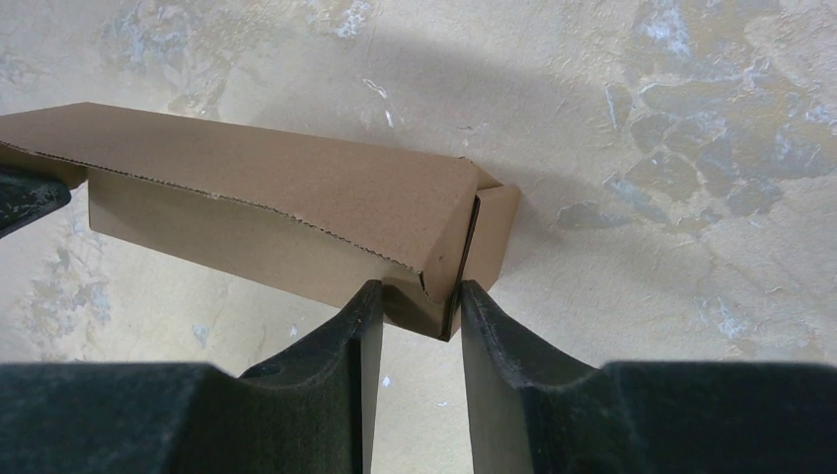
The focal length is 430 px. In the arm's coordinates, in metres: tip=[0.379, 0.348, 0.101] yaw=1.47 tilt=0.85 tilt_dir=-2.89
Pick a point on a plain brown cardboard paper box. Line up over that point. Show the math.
Plain brown cardboard paper box: at (306, 212)
Going straight down, the gripper lands at: (421, 287)
Gap right in the picture ~ -0.018 m
Gap up in the picture ~ 0.027 m
Picture right, in the arm's axes = (cos(yaw), sin(yaw)) = (cos(1.47), sin(1.47)) = (0.101, 0.995)
Picture up, in the arm's axes = (-sin(yaw), cos(yaw)) = (-0.995, 0.101)
Move = gap right * picture right + gap up * picture up = -0.018 * (0.101, 0.995) + 0.027 * (-0.995, 0.101) = (-0.029, -0.015) m
New position = tip + move = (0.379, 0.348) + (-0.029, -0.015) = (0.350, 0.333) m
Length of the move = sqrt((-0.029)**2 + (-0.015)**2) = 0.033 m
Lined up before the move (within 0.02 m)? 0.033 >= 0.02, so no
